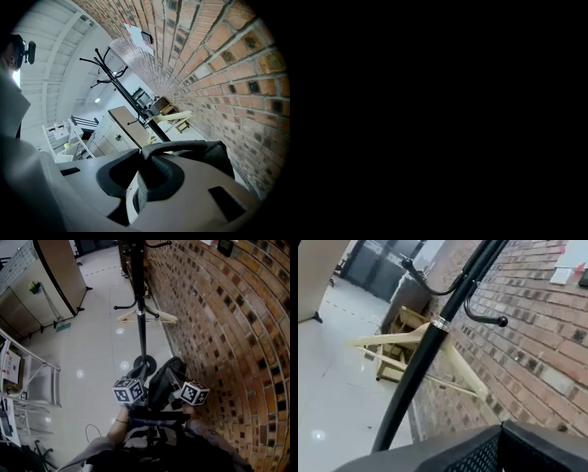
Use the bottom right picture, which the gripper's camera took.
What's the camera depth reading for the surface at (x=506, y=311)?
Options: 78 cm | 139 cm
78 cm
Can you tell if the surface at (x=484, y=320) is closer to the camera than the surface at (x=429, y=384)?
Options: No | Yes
Yes
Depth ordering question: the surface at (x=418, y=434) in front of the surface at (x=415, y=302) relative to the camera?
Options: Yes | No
Yes
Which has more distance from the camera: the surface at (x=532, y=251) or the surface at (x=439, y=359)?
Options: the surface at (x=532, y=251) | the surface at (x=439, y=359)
the surface at (x=439, y=359)
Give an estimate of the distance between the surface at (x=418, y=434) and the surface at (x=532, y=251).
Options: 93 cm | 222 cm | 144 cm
144 cm
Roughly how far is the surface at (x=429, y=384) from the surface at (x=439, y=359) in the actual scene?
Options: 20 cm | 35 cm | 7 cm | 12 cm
20 cm
